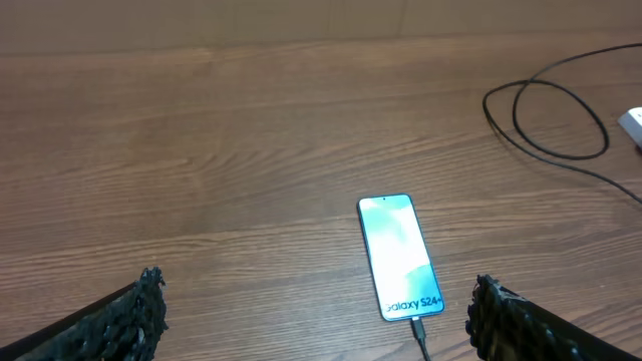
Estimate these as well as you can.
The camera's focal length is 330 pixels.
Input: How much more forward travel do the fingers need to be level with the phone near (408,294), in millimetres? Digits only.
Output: 215
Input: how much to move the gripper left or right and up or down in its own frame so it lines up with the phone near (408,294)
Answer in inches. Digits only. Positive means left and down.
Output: [-4.0, 8.5]
